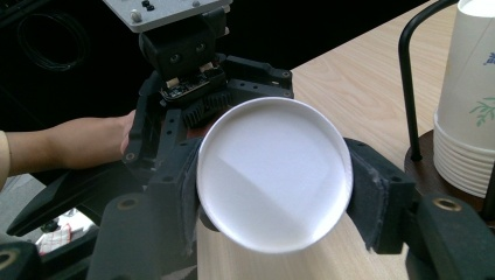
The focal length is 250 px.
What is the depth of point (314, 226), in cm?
8.1
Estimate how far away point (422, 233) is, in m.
0.064
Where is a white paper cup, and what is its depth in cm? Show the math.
Position in the image: (276, 166)
Edges: (274, 97), (274, 252)
Apparent span = 252 − 97 = 155 px
Actual span ≈ 5.0 cm
Distance from the camera = focal length × actual span ÷ apparent span = 250 × 5.0 ÷ 155 = 8.1 cm
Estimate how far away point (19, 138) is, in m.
0.373
